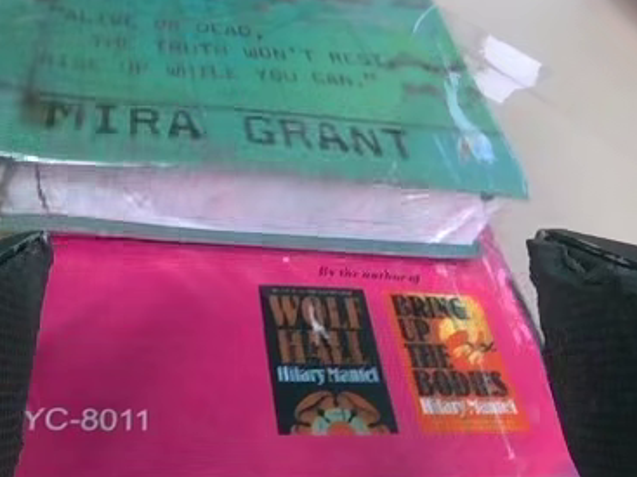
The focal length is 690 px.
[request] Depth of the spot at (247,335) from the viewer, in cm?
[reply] I'd estimate 16.2 cm.
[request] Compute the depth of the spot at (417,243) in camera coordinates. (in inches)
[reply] Close to 7.7 in.
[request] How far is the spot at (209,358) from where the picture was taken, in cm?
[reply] About 15.5 cm from the camera.
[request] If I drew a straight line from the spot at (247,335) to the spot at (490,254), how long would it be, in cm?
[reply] Roughly 7.9 cm.
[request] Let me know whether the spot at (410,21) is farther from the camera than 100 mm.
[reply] yes
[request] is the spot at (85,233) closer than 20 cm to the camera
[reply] yes
